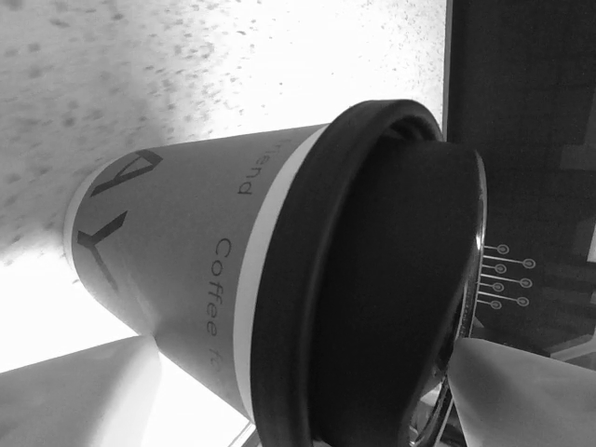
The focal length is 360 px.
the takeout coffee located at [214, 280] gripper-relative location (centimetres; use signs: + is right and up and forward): -1.7, 3.1, -0.9
